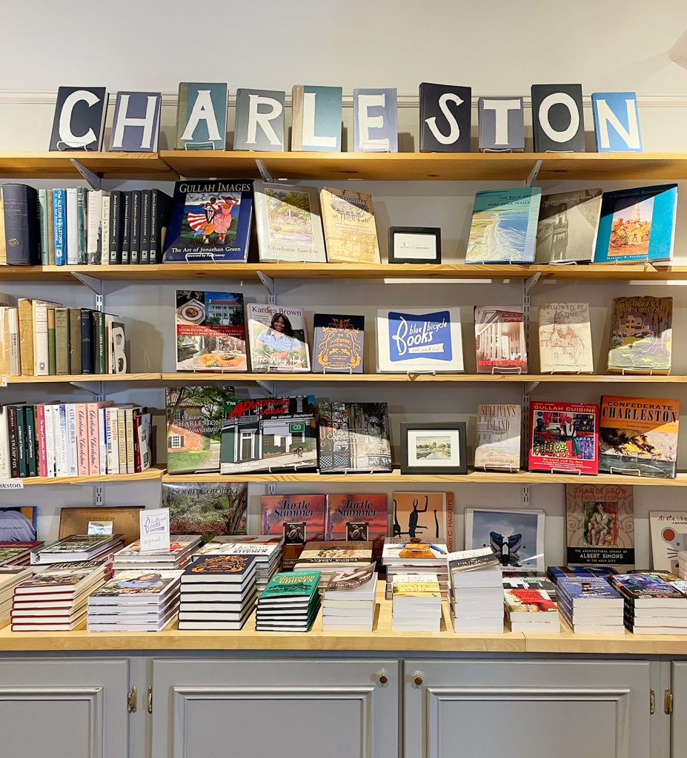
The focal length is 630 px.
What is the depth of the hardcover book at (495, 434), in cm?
224.2
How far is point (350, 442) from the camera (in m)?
2.26
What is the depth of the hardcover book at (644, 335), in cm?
220.3
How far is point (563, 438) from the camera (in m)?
2.22
